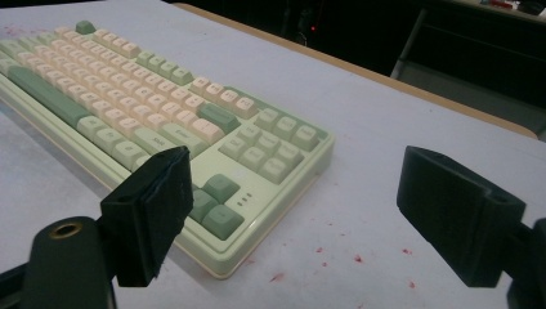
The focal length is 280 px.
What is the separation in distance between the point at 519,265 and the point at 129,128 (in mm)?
234

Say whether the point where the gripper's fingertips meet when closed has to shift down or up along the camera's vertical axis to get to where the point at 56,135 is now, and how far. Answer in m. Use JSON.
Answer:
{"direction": "up", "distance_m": 0.021}

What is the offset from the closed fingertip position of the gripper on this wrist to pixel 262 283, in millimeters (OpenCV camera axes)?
(-15, 73, 58)

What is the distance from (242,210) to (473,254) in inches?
5.24

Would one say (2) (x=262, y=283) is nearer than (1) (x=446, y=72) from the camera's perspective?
Yes

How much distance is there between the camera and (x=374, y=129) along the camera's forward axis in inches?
13.08

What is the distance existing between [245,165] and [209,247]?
2.74 inches

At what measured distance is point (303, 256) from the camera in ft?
0.62

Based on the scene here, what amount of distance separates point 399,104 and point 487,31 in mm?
1278

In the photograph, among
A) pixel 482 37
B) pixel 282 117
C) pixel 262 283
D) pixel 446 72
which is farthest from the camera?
pixel 446 72

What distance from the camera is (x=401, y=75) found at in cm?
157.7

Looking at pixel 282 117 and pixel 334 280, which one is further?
pixel 282 117

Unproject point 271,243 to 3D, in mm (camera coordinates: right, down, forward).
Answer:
(-1, 62, 193)

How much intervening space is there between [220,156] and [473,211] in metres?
0.17

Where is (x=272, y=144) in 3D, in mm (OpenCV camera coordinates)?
(0, -7, 221)

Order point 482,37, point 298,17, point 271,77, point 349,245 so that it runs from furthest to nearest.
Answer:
point 298,17 → point 482,37 → point 271,77 → point 349,245

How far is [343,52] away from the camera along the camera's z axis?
5.962ft

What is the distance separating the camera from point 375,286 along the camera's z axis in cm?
18.0

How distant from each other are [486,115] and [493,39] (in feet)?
3.81

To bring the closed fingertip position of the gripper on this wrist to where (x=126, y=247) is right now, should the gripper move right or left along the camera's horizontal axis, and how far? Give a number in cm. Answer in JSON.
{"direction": "left", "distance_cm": 4.3}

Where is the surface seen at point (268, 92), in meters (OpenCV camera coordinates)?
(-0.005, -0.081, 0.365)

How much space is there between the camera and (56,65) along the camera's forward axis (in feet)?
0.93

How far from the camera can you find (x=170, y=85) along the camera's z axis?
0.27 meters

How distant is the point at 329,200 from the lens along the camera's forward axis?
9.19 inches

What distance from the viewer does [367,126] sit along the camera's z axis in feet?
1.10

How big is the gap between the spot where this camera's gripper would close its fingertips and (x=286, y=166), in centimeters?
9.7

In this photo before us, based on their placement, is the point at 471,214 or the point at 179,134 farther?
the point at 179,134
